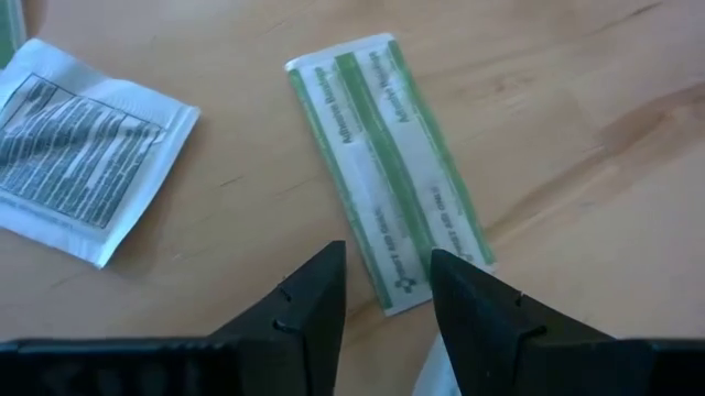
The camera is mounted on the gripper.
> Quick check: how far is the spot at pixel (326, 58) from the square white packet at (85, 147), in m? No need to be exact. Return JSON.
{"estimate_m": 0.08}
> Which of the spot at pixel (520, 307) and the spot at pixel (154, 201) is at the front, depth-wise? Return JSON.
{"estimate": "spot at pixel (520, 307)"}
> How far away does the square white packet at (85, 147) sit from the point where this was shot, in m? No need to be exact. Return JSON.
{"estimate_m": 0.11}
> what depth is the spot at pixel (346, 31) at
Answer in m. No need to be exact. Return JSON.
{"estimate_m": 0.13}
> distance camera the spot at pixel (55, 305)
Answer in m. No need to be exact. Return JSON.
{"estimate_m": 0.10}
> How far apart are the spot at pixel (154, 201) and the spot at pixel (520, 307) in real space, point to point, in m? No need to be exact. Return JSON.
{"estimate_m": 0.10}
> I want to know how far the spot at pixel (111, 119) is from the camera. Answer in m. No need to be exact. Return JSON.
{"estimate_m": 0.11}
